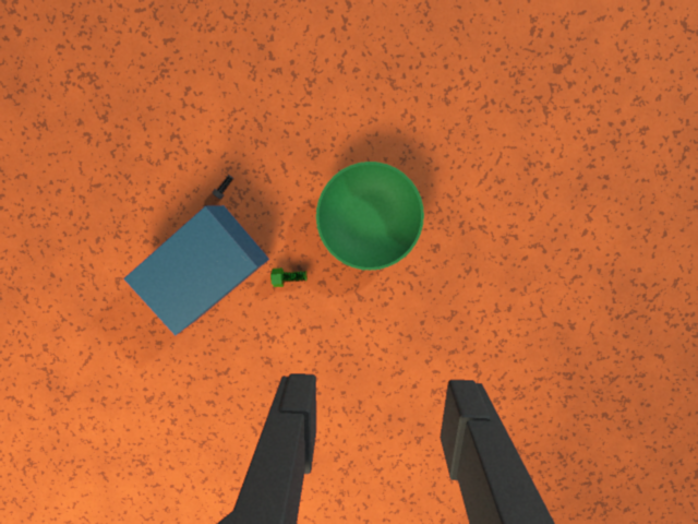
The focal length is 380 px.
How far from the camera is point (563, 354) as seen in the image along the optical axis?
432mm

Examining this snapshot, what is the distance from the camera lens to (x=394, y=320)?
432 mm

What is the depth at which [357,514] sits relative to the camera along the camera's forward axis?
0.474 m

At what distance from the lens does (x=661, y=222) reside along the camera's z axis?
40.5 centimetres

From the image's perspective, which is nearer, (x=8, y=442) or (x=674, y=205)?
(x=674, y=205)

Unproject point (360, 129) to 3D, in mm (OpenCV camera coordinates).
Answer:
(12, -140, 400)

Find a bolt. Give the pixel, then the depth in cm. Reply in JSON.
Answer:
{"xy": [285, 276], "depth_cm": 41.5}

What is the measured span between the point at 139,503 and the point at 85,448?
0.320 ft

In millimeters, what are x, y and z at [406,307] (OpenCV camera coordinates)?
(65, 51, 429)

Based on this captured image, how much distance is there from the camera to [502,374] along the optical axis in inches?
17.25

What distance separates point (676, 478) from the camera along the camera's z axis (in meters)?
0.451

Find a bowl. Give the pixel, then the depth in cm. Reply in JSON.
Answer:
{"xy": [370, 215], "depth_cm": 41.0}

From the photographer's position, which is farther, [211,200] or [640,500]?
[640,500]

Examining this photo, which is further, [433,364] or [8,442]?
[8,442]

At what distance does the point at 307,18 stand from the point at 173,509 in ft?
1.957

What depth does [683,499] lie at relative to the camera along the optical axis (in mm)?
455

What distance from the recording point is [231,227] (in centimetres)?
39.0

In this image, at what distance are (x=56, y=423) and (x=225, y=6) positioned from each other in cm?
52.2

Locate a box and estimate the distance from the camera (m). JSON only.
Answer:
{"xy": [196, 268], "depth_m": 0.377}

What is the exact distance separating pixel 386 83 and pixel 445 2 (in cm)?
9.5
